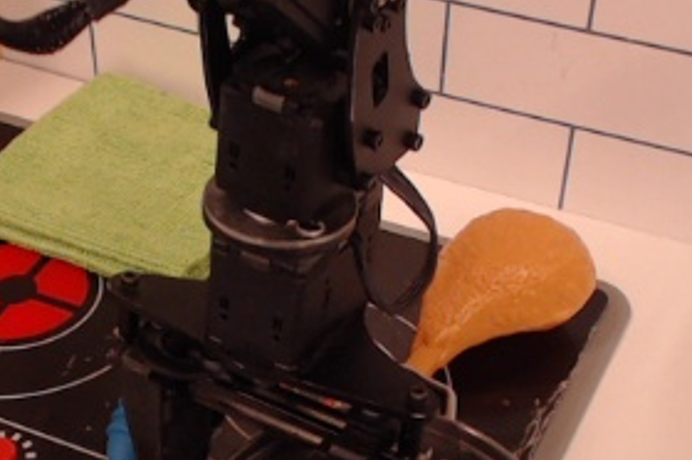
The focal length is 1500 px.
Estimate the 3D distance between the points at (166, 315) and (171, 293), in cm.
1.1
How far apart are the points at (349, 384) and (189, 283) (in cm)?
6.2
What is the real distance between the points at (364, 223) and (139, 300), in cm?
6.8
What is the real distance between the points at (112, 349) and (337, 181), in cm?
9.9
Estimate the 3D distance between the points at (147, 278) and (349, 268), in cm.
6.1
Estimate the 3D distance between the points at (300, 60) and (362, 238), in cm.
5.8
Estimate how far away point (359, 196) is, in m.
0.401
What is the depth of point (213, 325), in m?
0.412
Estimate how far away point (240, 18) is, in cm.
37.8
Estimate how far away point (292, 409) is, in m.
0.424
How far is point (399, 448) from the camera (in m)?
0.412
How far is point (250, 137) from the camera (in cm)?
37.2
